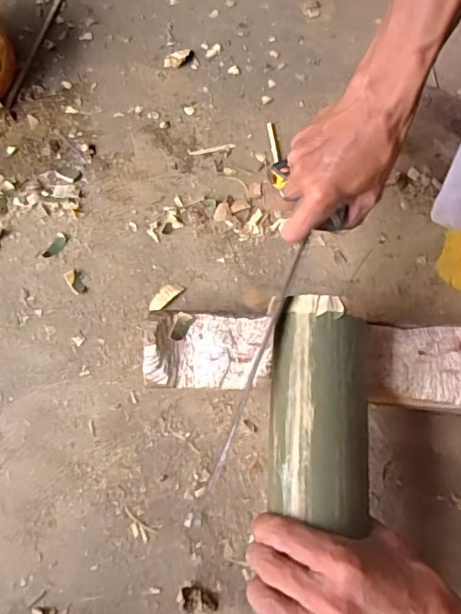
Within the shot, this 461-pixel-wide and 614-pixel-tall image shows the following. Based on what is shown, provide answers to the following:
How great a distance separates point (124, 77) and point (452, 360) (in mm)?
429

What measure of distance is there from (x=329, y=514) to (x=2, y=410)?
29.1cm

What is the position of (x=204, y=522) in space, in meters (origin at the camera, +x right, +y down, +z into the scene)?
(-0.024, 0.174, 0.478)

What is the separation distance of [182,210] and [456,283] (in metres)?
0.27

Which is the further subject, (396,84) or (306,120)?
(306,120)

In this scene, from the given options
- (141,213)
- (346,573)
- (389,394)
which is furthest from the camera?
(141,213)

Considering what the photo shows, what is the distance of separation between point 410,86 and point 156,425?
0.34 metres

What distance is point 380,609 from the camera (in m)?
0.35

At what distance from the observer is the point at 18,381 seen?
49.0 cm

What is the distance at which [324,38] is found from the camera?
1.855 ft

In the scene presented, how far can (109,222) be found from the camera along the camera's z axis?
525 mm

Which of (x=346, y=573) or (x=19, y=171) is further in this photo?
(x=19, y=171)

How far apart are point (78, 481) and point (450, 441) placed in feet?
1.05

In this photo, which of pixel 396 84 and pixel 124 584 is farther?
pixel 124 584

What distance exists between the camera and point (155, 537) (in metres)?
0.47

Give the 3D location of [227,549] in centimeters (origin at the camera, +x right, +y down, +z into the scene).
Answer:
(-0.4, 19.3, 47.6)

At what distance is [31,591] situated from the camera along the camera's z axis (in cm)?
45.8

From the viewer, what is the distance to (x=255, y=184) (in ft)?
1.75

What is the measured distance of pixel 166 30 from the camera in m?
0.57

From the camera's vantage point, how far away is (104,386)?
0.49 metres

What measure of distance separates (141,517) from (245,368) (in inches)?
6.07

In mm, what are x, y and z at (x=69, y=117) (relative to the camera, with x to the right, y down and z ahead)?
(-174, -206, 546)

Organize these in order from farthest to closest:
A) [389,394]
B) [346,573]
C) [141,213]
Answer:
[141,213]
[389,394]
[346,573]
